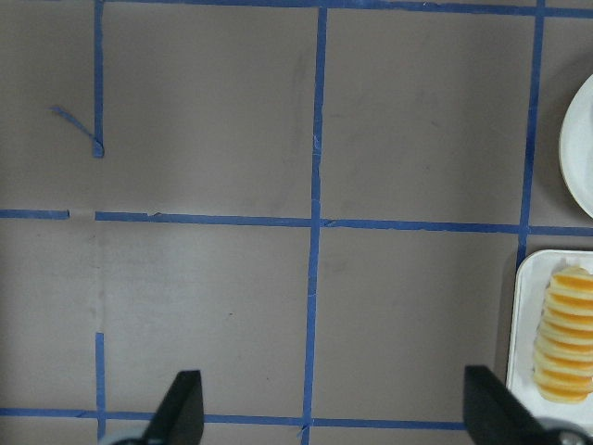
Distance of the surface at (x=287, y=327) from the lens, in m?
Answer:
0.503 meters
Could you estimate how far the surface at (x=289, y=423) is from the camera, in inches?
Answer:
20.3 inches
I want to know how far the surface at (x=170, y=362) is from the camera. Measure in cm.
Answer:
50.7 centimeters
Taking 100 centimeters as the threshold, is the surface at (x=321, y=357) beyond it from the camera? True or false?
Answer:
false
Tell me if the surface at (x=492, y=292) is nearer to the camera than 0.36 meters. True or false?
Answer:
false
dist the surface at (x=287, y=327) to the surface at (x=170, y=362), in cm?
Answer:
14.5 centimeters
